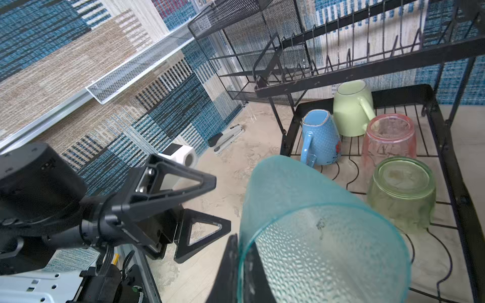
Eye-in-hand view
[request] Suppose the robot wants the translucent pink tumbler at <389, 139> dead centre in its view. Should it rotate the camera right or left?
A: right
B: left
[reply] A: right
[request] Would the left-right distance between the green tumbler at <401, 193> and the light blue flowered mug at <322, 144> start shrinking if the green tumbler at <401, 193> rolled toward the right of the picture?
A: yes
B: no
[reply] B: no
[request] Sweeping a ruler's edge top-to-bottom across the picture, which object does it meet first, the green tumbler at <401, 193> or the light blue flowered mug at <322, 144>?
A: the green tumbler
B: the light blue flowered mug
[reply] B: the light blue flowered mug
